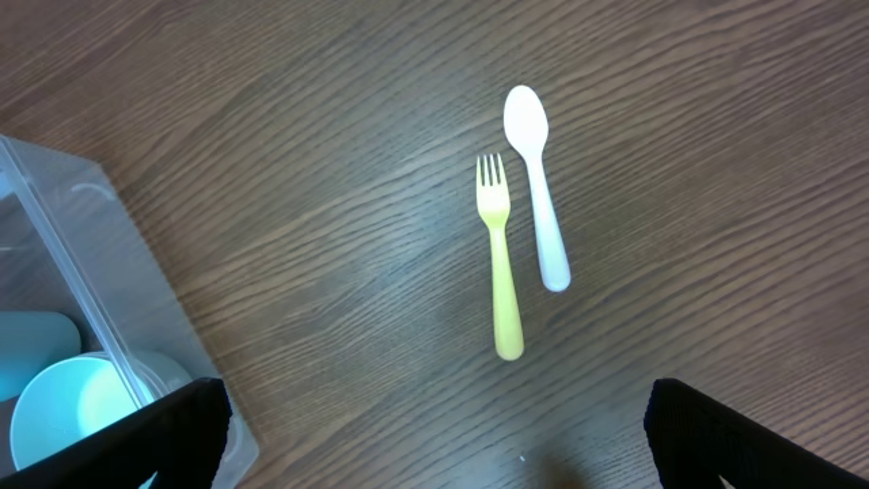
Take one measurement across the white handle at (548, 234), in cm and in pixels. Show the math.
Actual span: about 10.4 cm
Edges: (536, 158), (558, 290)
Span in pixels = sqrt((558 - 536)^2 + (290 - 158)^2) = 134 px
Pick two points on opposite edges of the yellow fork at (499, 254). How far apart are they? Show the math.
Actual span: about 16.4 cm
Edges: (487, 155), (513, 359)
Span in pixels = sqrt((513 - 487)^2 + (359 - 155)^2) = 206 px
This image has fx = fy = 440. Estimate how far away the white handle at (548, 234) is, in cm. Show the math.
Depth = focal length * actual span / span in pixels = 440 * 10.4 / 134 = 34.1 cm
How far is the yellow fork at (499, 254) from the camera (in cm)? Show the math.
Depth = focal length * actual span / span in pixels = 440 * 16.4 / 206 = 35.0 cm
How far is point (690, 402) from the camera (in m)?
0.080
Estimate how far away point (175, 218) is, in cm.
37.7
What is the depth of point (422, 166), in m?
0.358
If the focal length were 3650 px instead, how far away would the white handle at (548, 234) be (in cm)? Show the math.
Depth = focal length * actual span / span in pixels = 3650 * 10.4 / 134 = 283.3 cm
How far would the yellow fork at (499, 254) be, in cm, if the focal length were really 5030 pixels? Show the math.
Depth = focal length * actual span / span in pixels = 5030 * 16.4 / 206 = 400.4 cm
